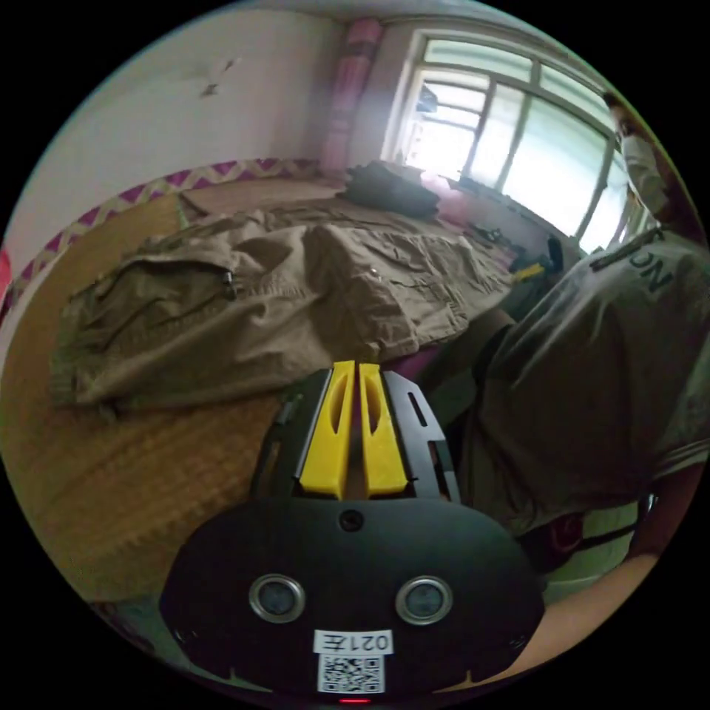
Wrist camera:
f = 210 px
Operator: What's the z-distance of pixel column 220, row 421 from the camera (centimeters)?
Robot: 20.9 cm
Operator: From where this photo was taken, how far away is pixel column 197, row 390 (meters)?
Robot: 0.219 m
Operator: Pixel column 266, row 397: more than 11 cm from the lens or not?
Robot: yes
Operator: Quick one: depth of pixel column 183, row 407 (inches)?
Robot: 7.9 in
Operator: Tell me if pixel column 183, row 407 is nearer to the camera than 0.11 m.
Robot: no
